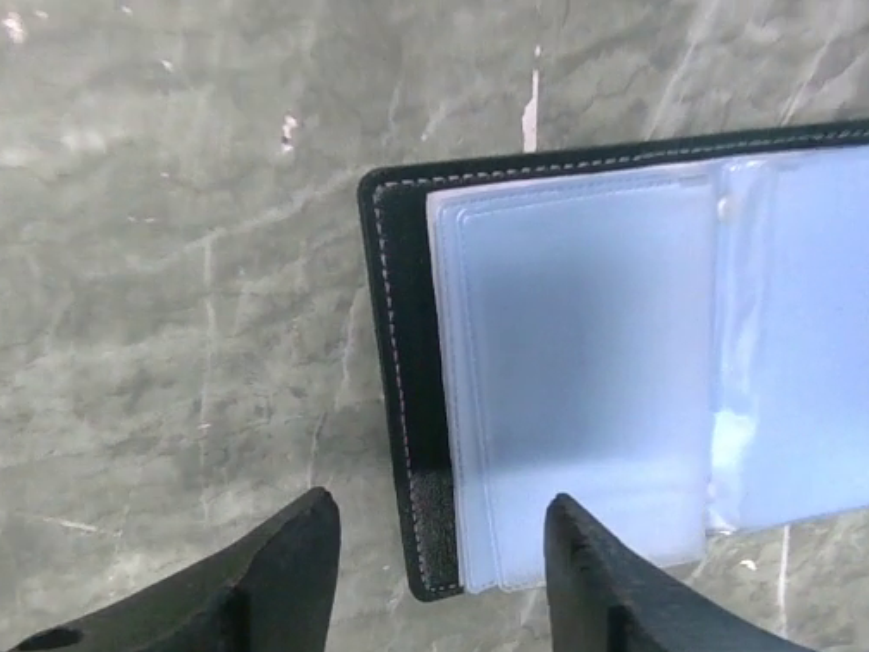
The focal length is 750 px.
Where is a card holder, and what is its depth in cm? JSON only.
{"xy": [681, 313], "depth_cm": 17.0}
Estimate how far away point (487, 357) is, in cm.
16.3
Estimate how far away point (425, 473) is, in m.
0.173
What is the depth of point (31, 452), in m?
0.154
